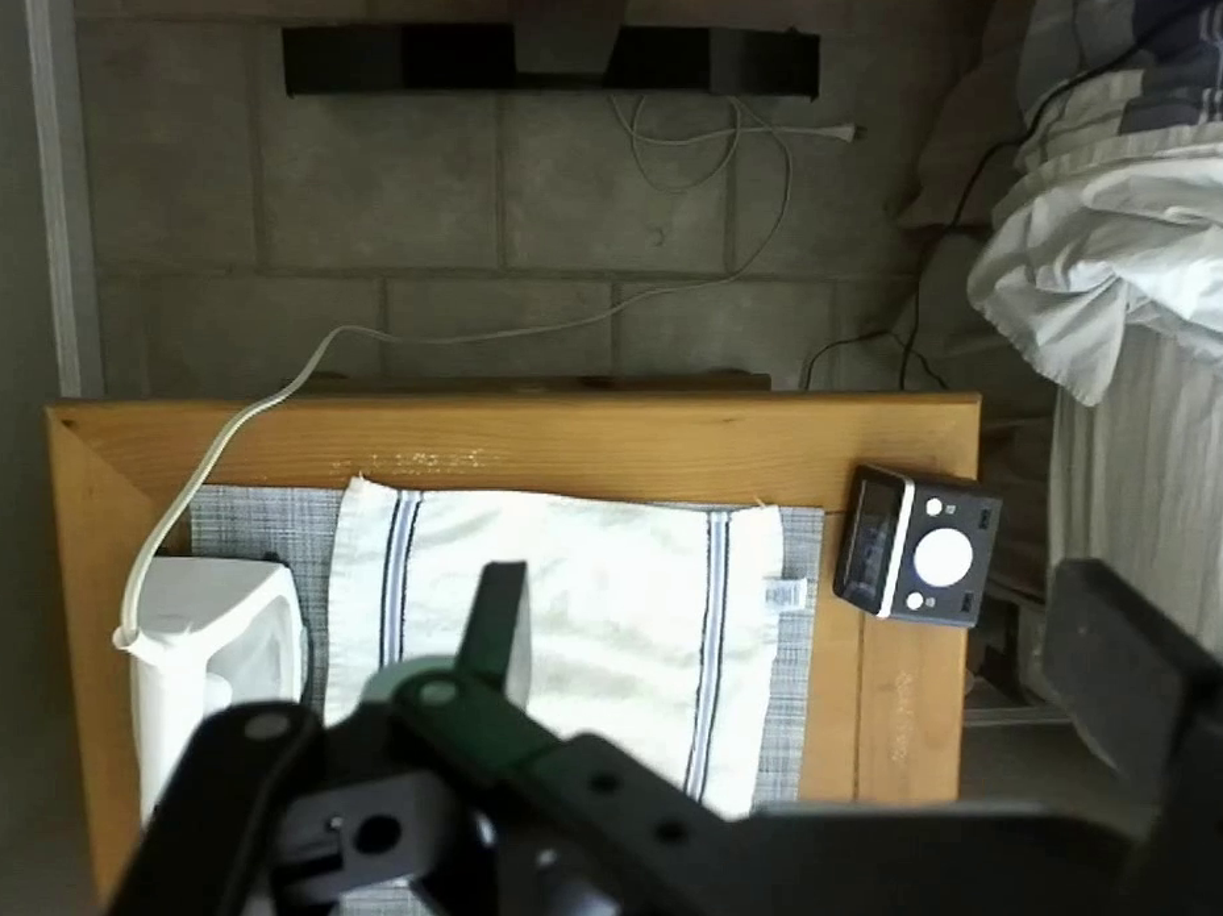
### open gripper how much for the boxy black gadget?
I'd put it at 10.0 centimeters.

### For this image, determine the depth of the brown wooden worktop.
I'd estimate 67.4 centimeters.

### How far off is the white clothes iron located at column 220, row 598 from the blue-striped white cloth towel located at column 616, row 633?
Approximately 26.7 centimeters.

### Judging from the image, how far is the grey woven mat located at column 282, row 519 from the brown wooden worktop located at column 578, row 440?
It comes to 21.2 centimeters.

